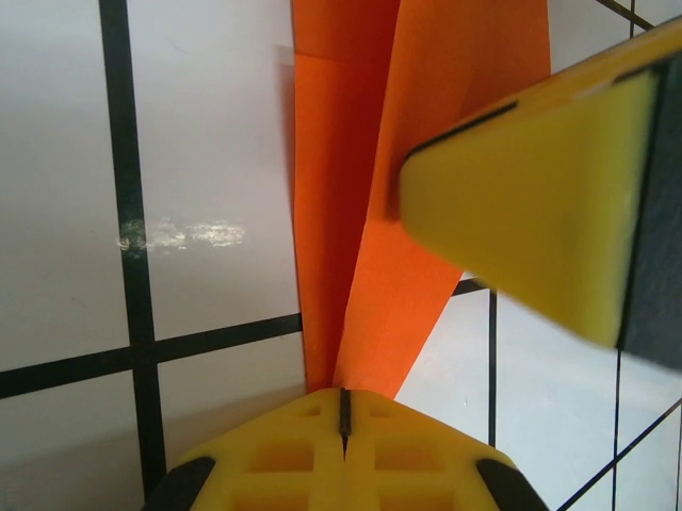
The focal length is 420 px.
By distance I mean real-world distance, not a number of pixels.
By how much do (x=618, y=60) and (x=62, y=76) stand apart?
3.27 inches

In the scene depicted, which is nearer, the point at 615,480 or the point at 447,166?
the point at 447,166

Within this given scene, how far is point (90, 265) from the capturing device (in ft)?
0.21

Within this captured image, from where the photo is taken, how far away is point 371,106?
93mm

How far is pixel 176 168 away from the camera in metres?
0.07

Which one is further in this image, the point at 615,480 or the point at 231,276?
the point at 615,480

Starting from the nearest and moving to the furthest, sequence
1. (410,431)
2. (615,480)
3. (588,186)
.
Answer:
1. (588,186)
2. (410,431)
3. (615,480)

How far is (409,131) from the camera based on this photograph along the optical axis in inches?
3.60

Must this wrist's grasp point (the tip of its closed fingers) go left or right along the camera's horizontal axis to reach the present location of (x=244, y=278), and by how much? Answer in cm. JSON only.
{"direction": "left", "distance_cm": 1.9}

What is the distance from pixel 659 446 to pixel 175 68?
30.1 cm

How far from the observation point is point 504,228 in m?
0.06

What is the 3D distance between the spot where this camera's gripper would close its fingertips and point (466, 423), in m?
0.05

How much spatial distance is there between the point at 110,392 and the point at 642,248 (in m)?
0.08

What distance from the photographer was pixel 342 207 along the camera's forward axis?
0.298 ft

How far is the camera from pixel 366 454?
66 millimetres

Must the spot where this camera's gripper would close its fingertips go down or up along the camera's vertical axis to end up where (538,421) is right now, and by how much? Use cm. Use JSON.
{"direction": "down", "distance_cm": 2.5}

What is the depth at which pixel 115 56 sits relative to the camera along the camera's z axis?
0.07 m

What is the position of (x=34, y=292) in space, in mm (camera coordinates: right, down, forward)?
(-45, 5, 61)

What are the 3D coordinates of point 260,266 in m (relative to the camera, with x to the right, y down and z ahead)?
(-0.015, 0.002, 0.083)

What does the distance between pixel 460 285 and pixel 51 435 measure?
0.324 ft

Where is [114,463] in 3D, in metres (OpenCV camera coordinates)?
(-0.037, 0.034, 0.069)

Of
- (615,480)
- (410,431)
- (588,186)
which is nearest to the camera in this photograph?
(588,186)

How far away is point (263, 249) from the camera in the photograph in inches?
3.26

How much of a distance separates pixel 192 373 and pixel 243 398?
0.01 m

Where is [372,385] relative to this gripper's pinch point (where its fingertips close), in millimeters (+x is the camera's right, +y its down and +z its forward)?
(6, -4, 6)

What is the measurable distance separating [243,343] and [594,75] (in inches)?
2.91
